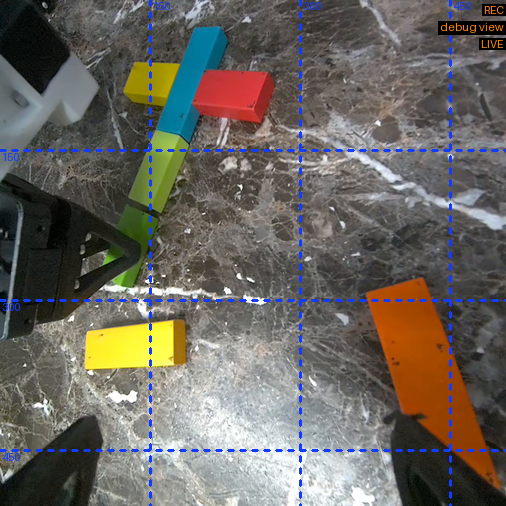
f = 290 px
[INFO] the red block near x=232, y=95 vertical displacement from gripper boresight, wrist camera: Up: 97 mm.
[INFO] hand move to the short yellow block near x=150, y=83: Left: 84 mm / up: 109 mm / forward: 242 mm.
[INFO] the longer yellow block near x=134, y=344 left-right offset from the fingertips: Left: 81 mm.
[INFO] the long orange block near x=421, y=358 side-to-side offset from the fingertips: Right: 88 mm.
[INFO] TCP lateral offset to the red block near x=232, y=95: Left: 8 mm.
